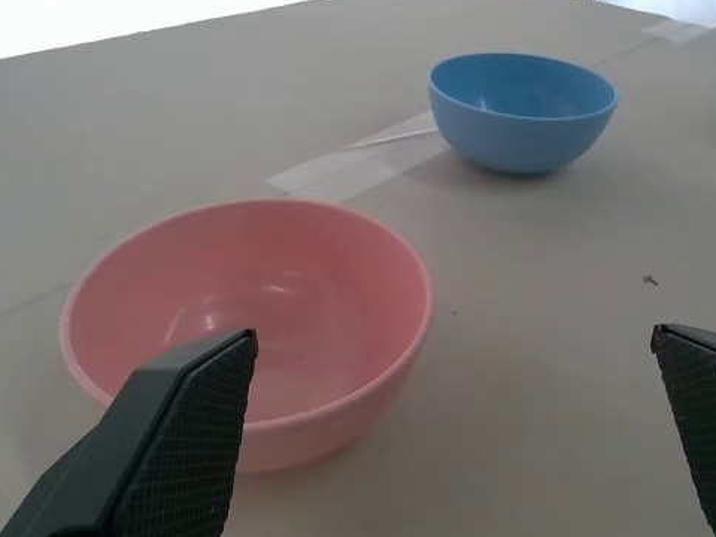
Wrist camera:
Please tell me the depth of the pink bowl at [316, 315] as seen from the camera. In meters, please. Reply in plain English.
The camera sees the pink bowl at [316, 315] at a depth of 0.284 m.

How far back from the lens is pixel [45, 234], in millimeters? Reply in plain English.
The z-distance from the camera to pixel [45, 234] is 376 mm.

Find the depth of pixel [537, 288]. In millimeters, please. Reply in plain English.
The estimated depth of pixel [537, 288] from the camera is 320 mm.

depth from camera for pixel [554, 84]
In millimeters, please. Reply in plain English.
The distance between the lens and pixel [554, 84] is 454 mm.

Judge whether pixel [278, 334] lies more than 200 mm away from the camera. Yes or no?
yes

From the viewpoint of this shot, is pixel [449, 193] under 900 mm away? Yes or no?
yes

